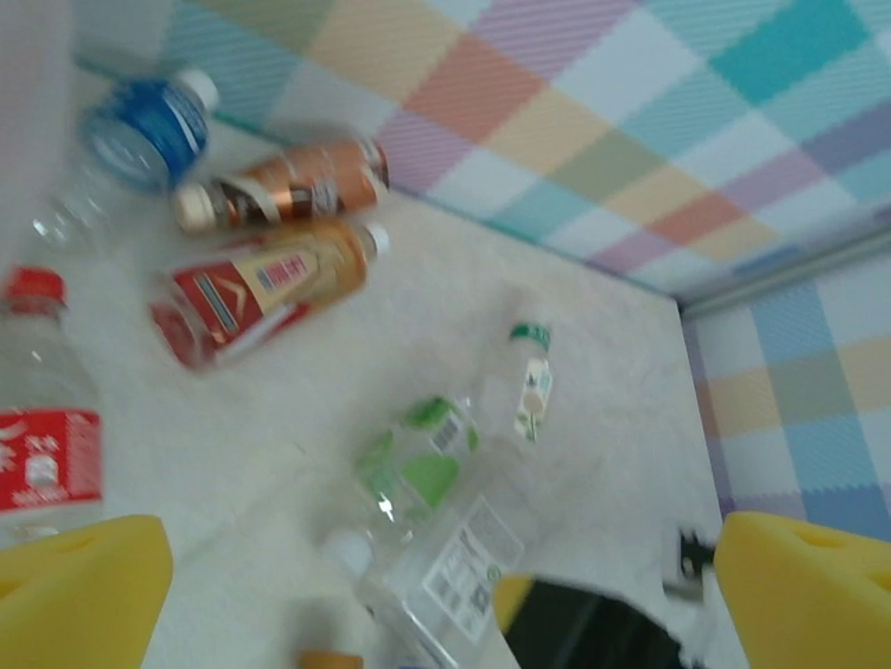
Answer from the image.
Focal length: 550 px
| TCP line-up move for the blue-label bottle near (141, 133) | Left: 18.1 cm, then up: 3.9 cm |
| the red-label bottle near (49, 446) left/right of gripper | Left |
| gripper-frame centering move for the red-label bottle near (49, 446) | Left: 18.3 cm, then down: 8.6 cm |
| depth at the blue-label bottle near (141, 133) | 33.1 cm |
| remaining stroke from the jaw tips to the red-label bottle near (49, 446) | 13.9 cm |
